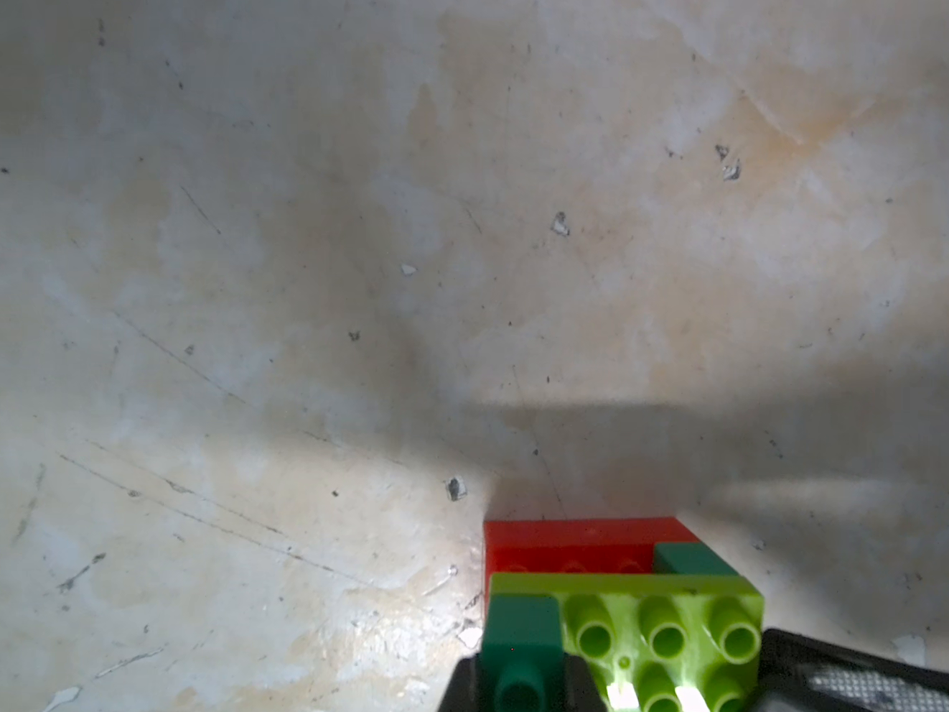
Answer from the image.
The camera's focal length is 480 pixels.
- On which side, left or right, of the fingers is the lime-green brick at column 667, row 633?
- To line up with the lime-green brick at column 667, row 633, the gripper must shift right.
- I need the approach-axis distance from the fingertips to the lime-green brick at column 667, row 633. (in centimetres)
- Along where the gripper points, the separation between its tips and the lime-green brick at column 667, row 633 is 1.1 cm.
